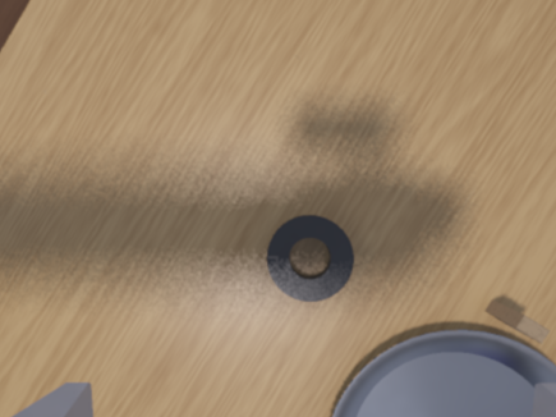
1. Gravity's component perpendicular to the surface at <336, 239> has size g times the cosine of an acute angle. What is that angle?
0 degrees
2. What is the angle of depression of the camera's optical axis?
89 degrees
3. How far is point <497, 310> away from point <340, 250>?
12.4 centimeters
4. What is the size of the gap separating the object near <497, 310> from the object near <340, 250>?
10.9 centimeters
